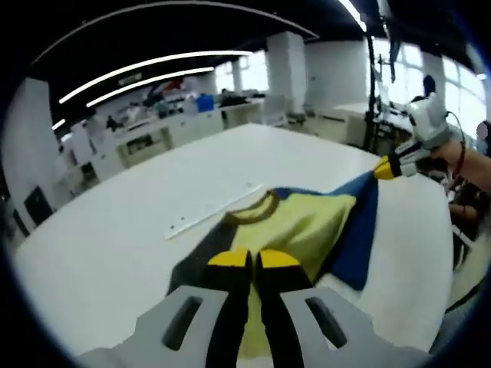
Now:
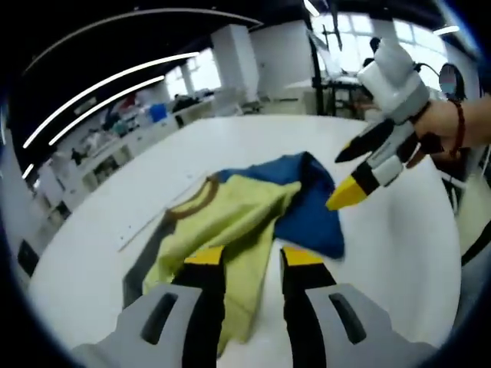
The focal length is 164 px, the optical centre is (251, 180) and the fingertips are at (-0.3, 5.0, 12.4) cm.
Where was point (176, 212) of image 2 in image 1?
[238, 217]
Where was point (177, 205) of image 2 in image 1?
[238, 209]
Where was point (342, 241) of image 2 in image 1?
[366, 275]
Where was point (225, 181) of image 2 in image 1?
[285, 198]
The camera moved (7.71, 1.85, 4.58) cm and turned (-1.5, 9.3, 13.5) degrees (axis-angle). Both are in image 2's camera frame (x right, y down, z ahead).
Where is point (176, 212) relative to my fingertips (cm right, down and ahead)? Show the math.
In image 1: (238, 217)
Lens distortion: too large to triangulate
Estimated depth: about 27.8 cm
Right of the camera: about -13.9 cm
Down from the camera: about 6.1 cm
Offset = (right, down, depth) - fingertips = (-13.9, 6.1, 27.8) - (-0.3, 5.0, 12.4) = (-13.6, 1.1, 15.4) cm
Is that point where the fingertips would close? no
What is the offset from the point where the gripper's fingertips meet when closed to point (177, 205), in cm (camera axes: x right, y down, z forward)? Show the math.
In image 1: (238, 209)
Lens distortion: too large to triangulate
Estimated depth: about 30.8 cm
Right of the camera: about -15.1 cm
Down from the camera: about 5.1 cm
Offset = (right, down, depth) - fingertips = (-15.1, 5.1, 30.8) - (-0.3, 5.0, 12.4) = (-14.8, 0.1, 18.4) cm
Is that point where the fingertips would close? no
